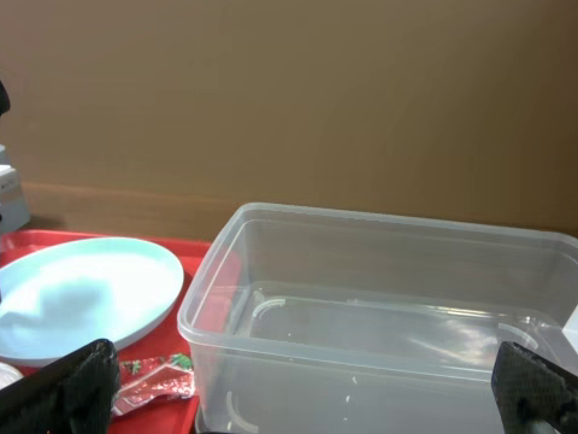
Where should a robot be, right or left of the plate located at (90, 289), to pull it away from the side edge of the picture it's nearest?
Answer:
Right.
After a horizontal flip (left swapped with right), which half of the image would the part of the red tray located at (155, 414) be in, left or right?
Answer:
Right.
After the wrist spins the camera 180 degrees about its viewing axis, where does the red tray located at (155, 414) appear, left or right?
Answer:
Right.
